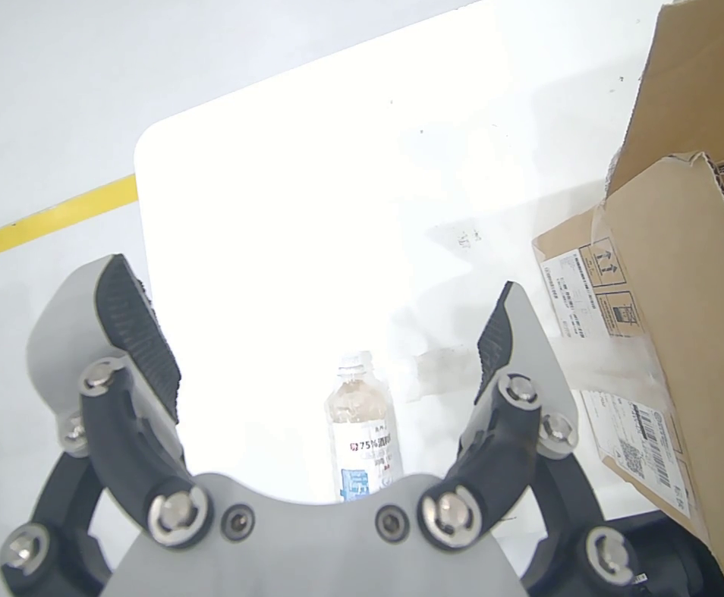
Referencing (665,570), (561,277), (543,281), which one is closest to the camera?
(561,277)

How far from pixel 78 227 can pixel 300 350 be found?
1.21 metres

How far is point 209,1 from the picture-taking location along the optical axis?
1103 mm

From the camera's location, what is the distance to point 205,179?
45.4cm

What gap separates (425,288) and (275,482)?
289 millimetres

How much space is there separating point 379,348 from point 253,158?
0.29 metres

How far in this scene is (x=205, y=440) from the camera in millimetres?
446

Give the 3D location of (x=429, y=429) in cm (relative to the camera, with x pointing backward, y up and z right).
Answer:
(-41.6, -14.2, 7.3)

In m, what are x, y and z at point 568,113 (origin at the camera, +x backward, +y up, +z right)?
(-0.406, 0.206, 0.232)

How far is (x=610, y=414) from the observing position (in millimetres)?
342

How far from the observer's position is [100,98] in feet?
3.75

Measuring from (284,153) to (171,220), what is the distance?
179 millimetres

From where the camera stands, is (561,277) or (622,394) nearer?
(622,394)

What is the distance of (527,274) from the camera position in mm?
409

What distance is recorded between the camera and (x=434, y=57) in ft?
1.39

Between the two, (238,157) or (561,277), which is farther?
(238,157)

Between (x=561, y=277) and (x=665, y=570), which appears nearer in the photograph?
(x=561, y=277)

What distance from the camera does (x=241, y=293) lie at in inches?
17.55

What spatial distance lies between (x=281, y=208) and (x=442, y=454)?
13.25 inches

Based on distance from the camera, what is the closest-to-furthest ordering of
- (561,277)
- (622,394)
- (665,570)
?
1. (622,394)
2. (561,277)
3. (665,570)

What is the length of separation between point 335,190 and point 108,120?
123.3cm

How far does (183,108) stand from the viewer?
110.7cm

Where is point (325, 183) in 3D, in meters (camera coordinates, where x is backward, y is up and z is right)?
(-0.437, 0.142, -0.044)
